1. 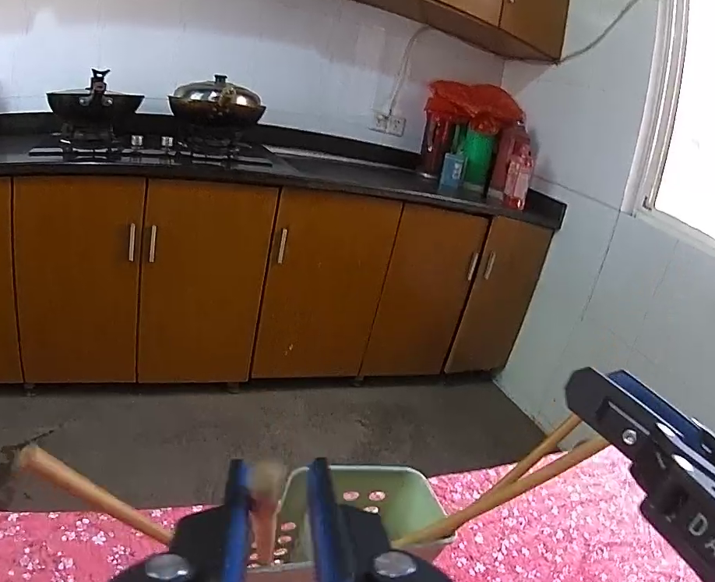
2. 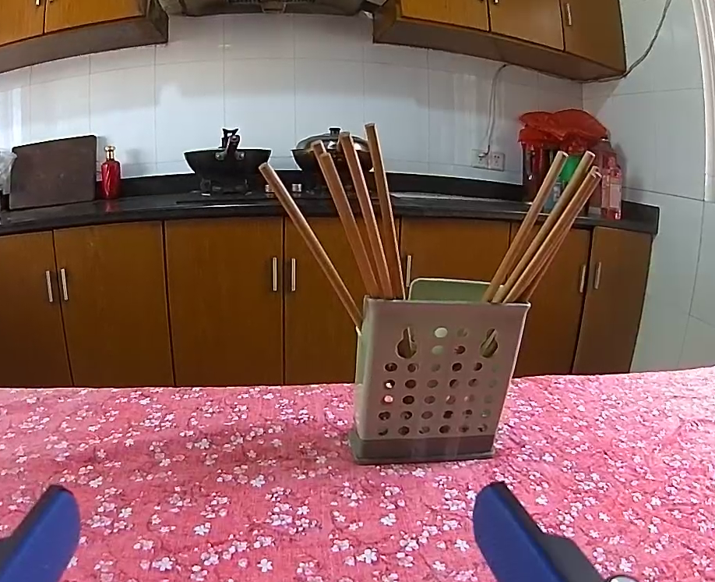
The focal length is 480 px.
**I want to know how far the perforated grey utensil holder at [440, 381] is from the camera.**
1.2 feet

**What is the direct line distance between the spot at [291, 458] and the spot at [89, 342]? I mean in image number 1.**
2.4 feet

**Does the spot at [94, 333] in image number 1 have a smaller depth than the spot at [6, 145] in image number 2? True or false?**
true

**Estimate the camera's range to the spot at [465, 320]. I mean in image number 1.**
6.2 feet

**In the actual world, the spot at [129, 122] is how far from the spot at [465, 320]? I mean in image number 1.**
4.7 feet

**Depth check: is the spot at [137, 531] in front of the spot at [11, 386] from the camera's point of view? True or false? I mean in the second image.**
true

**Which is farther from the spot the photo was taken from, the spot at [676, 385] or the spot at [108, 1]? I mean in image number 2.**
the spot at [108, 1]

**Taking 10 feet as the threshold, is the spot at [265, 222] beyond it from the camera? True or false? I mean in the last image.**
false

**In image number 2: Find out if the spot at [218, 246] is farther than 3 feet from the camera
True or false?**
true

